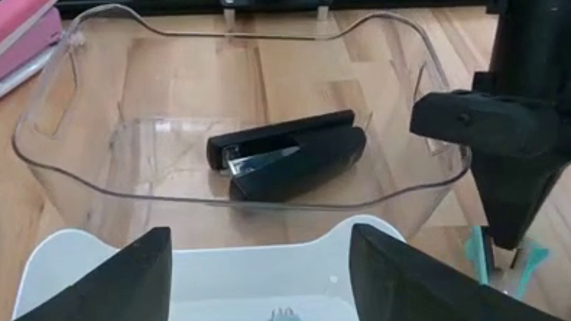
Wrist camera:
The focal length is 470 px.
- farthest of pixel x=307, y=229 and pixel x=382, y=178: pixel x=382, y=178
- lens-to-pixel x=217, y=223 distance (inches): 10.5
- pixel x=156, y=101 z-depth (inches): 16.8
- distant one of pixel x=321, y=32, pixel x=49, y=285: pixel x=321, y=32
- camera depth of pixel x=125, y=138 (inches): 15.4
